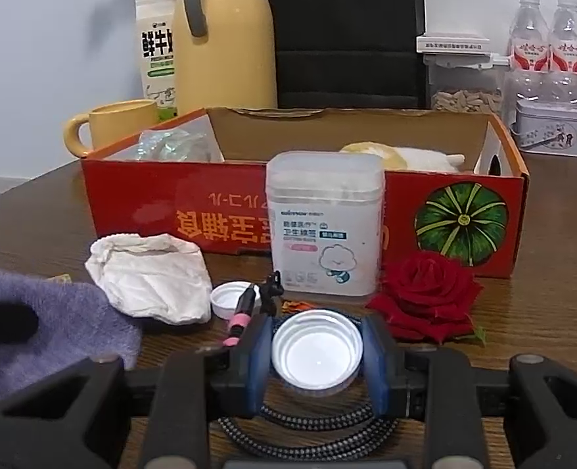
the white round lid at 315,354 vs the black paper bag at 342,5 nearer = the white round lid
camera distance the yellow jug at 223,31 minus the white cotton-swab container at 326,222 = 11.8 inches
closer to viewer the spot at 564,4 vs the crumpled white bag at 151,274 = the crumpled white bag at 151,274
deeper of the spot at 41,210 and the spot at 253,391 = the spot at 41,210
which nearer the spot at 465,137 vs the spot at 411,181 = the spot at 411,181
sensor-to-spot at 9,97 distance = 43.0 inches
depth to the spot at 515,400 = 3.2 inches
